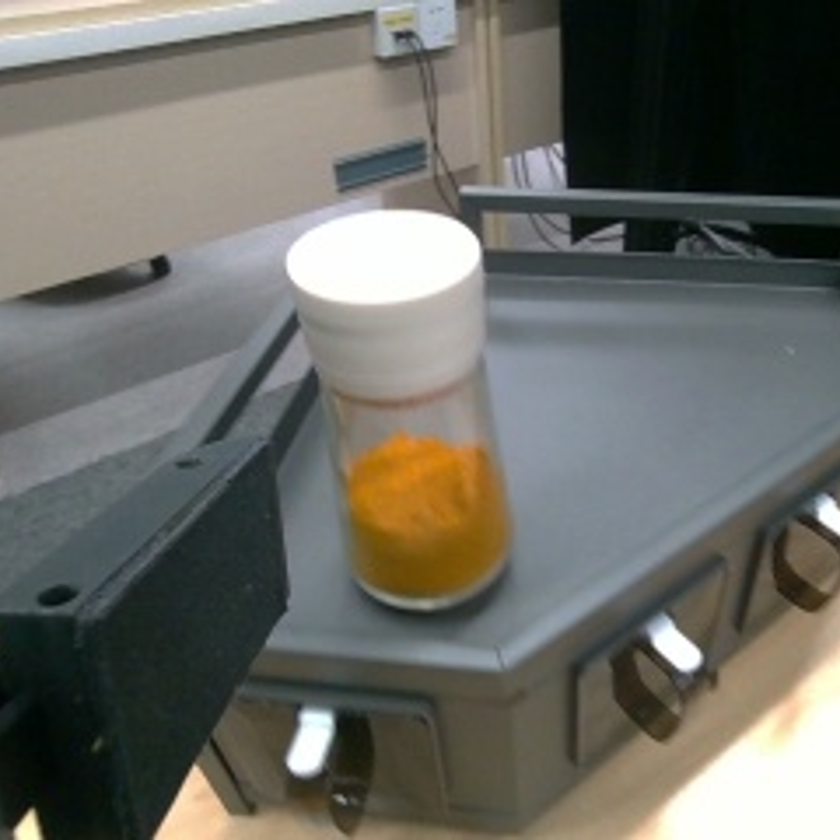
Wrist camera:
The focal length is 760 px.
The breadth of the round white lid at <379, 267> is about 51 mm.
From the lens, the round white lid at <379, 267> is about 218 mm away.
